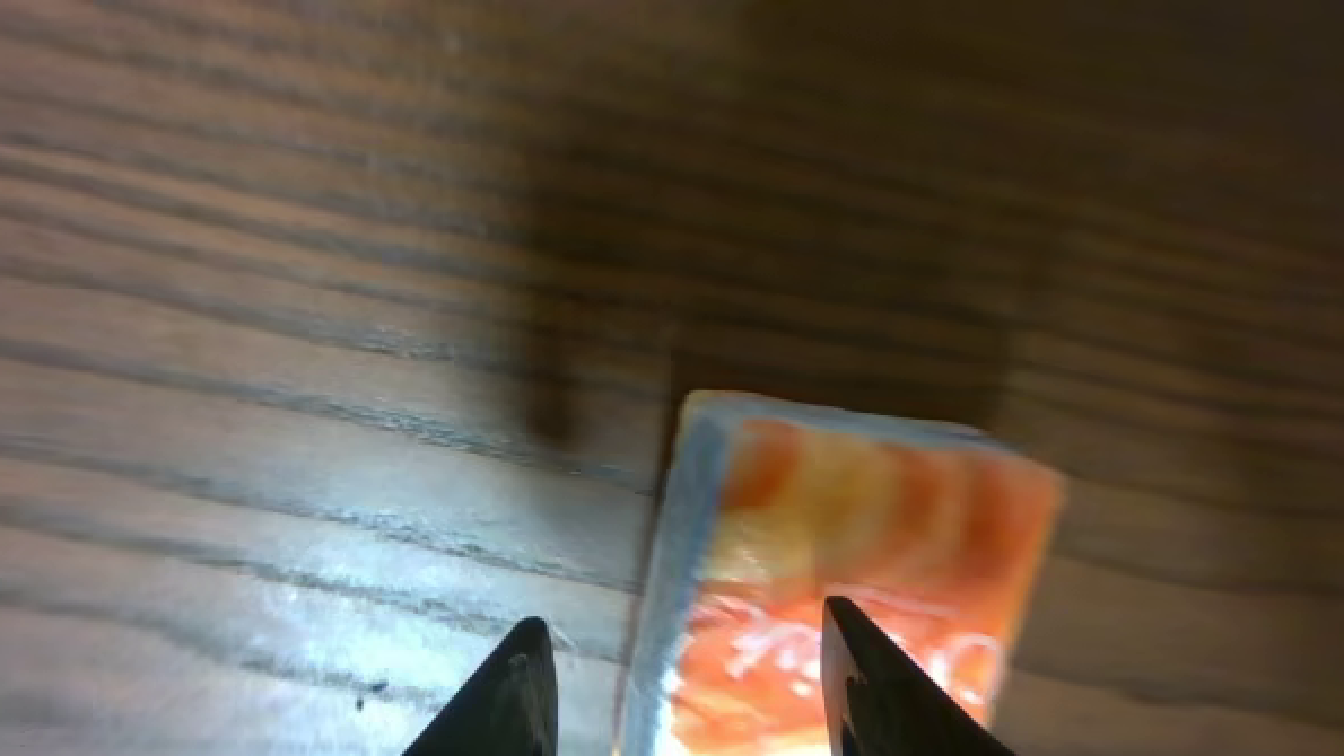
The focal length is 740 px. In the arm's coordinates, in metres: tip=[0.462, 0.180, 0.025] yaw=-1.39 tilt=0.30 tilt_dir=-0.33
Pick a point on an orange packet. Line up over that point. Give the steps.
Orange packet: pixel (884, 511)
Where the gripper would land: (652, 632)
Error right in the image ≈ 0.033 m
Error up in the image ≈ 0.017 m
Image right, in the arm's axes = (cos(yaw), sin(yaw)) = (cos(-1.39), sin(-1.39)) = (0.180, -0.984)
Image up, in the arm's axes = (-sin(yaw), cos(yaw)) = (0.984, 0.180)
Move = error right * image right + error up * image up = 0.033 * (0.180, -0.984) + 0.017 * (0.984, 0.180) = (0.023, -0.029) m
Goal = tip + move = (0.462, 0.180) + (0.023, -0.029) = (0.485, 0.151) m
Distance to move = sqrt(0.023^2 + (-0.029)^2) = 0.037 m
Lined up to begin with (within 0.02 m)? 0.037 >= 0.02, so no
